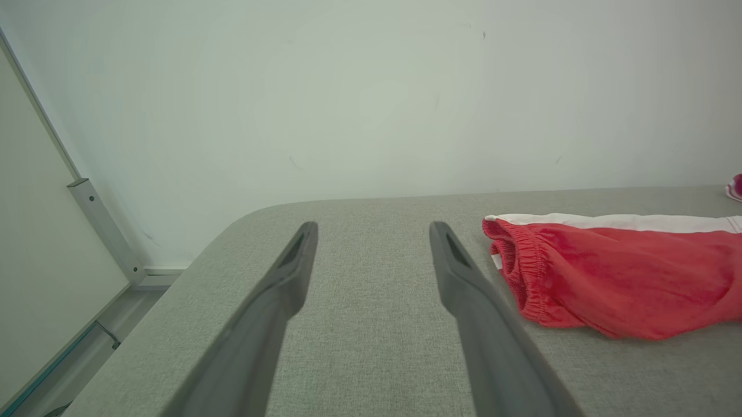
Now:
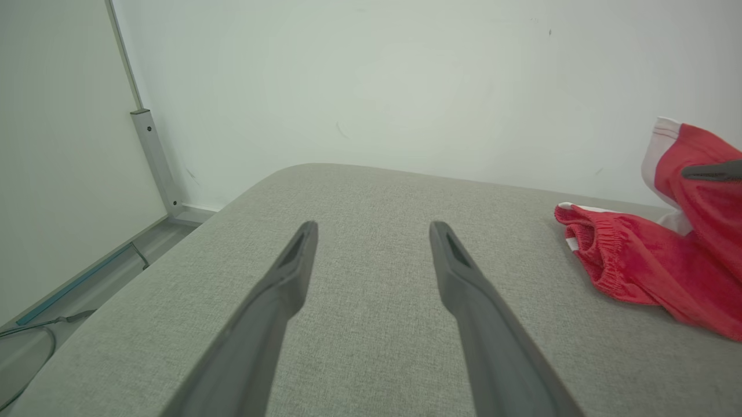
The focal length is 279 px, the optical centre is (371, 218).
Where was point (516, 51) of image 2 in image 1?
[453, 58]
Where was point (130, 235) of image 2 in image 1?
[91, 315]
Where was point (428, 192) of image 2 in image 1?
[391, 221]
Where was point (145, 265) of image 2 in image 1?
[114, 342]
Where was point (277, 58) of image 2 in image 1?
[214, 103]
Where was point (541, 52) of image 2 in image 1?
[478, 55]
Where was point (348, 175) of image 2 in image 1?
[306, 216]
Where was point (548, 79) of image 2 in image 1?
[490, 79]
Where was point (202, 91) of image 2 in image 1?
[141, 148]
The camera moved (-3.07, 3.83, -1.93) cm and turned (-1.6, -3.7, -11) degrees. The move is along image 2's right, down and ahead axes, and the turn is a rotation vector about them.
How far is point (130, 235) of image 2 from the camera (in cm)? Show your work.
In image 1: (91, 315)
Lens distortion: too large to triangulate
Estimated depth ≈ 64.3 cm
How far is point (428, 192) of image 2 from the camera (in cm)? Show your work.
In image 1: (391, 221)
Lens distortion: small
Without the rotation = (391, 221) rotated by (1.6, 3.7, 11) degrees = (409, 219)
Disparity in y = 219 − 192 = 27 px
Pixels from centre = 219 − 218 = 1 px
Depth = (focal length × move down − pixels from centre × move ahead) / disparity = (279 × 3.83 − 1 × (-1.93)) / 27 = (1068.57 − (-1.93)) / 27 = 1070.5 / 27 = 39.6 cm
